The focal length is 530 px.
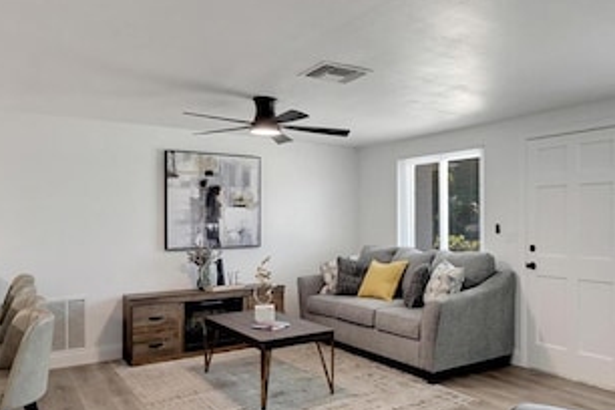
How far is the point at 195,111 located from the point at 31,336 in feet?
9.08

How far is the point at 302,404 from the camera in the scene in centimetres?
370

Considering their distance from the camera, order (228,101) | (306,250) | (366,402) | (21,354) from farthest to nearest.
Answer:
(306,250)
(228,101)
(366,402)
(21,354)

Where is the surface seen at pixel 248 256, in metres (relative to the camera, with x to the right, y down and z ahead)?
(-0.61, 0.58, 6.08)

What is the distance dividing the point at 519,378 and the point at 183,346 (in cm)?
313

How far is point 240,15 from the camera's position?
2.58 metres

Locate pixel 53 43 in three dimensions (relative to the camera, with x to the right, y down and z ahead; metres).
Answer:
(-1.32, -0.86, 3.12)

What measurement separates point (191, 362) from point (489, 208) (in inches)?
124

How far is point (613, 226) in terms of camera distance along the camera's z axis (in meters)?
3.79

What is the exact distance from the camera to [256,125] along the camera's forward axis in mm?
4066

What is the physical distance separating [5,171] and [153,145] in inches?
49.5

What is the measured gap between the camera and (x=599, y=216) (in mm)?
3895

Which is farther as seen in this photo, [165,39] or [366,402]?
[366,402]

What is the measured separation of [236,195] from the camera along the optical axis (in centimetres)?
602

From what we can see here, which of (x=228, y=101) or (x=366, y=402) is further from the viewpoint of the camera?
(x=228, y=101)

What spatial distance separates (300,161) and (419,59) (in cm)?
347

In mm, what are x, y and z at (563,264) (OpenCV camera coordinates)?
(2187, 503, 4182)

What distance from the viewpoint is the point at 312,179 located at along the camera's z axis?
6.57 metres

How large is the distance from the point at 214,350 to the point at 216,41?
335cm

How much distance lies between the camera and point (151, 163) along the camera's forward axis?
18.4ft

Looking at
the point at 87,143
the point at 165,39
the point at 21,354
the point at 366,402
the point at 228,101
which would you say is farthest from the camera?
the point at 87,143

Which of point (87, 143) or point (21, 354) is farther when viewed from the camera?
point (87, 143)

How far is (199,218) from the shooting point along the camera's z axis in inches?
229
